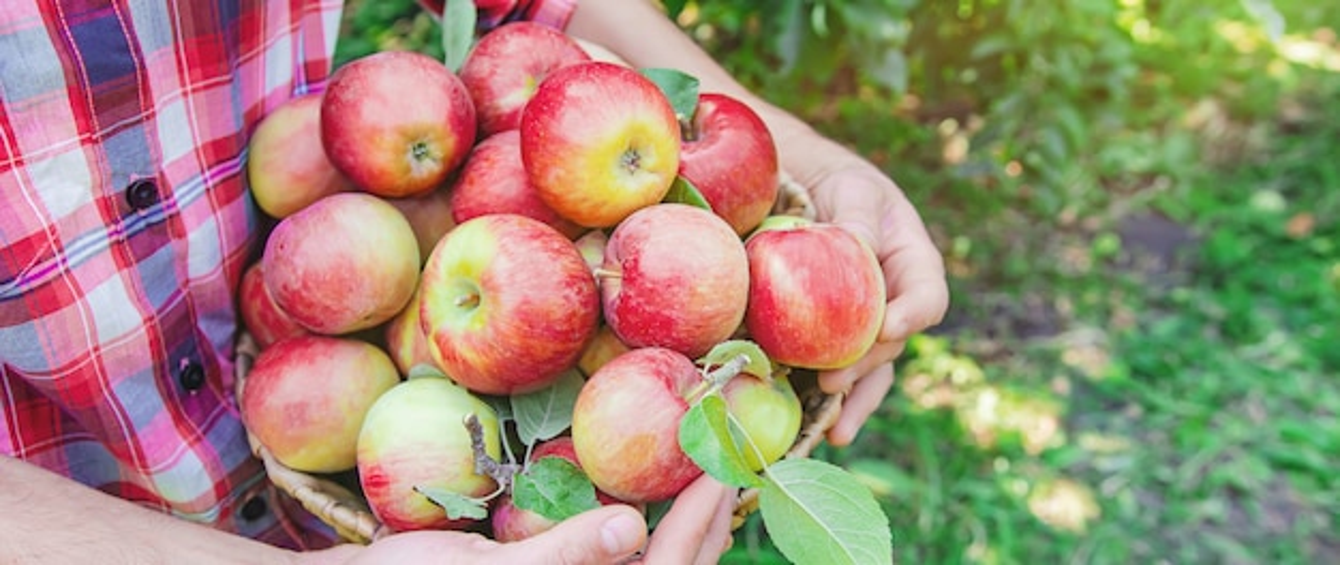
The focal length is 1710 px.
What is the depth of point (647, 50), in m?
0.922
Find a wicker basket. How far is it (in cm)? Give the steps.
Position in the image: (369, 527)
Endpoints: (275, 484), (810, 373)
Apparent size = √((810 - 275)² + (484 - 373)²) = 546 px
True size ≈ 24.4 cm
Distance = focal length · true size / apparent size = 1710 · 24.4 / 546 = 76.4 cm
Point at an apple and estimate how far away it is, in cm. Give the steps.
Position in the image: (508, 304)
Endpoints: (476, 219), (538, 388)
Apparent size = √((538 - 476)² + (388 - 219)²) = 180 px
True size ≈ 7.7 cm
Distance = focal length · true size / apparent size = 1710 · 7.7 / 180 = 73.2 cm
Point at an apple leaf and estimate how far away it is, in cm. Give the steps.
Position in the image: (713, 444)
Endpoints: (692, 407), (739, 484)
Apparent size = √((739 - 692)² + (484 - 407)²) = 90 px
True size ≈ 3.5 cm
Distance = focal length · true size / apparent size = 1710 · 3.5 / 90 = 66.5 cm
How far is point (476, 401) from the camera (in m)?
0.759
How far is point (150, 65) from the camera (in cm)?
72.1
